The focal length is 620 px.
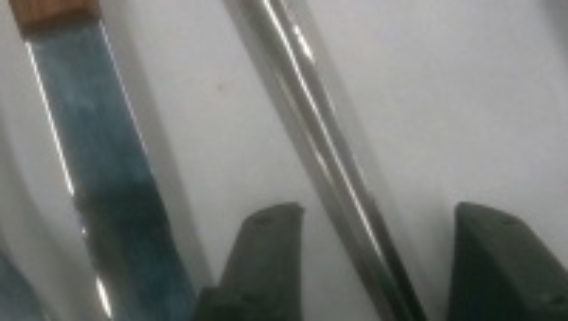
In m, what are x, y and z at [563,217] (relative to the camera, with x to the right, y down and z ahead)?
(0.051, 0.010, 0.110)

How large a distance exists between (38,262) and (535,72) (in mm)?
95

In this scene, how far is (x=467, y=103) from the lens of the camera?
0.11 metres

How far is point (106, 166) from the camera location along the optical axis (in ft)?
0.34

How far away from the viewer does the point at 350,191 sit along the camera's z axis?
4.35 inches

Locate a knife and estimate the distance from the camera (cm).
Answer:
[100, 171], 10.5 cm

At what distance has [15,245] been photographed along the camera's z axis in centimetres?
11.0

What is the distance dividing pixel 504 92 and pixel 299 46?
38 mm

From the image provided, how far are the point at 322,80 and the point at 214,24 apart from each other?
2.2cm

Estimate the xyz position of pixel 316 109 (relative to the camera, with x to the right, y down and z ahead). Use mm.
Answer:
(6, -9, 111)

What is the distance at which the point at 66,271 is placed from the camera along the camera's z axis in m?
0.11

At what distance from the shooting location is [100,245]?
10.5 cm

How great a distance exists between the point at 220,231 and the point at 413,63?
0.05 meters

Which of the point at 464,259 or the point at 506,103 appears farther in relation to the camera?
the point at 506,103

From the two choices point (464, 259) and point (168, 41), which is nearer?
point (464, 259)

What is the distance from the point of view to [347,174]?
111 mm

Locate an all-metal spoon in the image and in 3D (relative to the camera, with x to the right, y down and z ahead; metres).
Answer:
(319, 126), at (0.007, -0.006, 0.111)

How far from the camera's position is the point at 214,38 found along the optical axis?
0.369ft
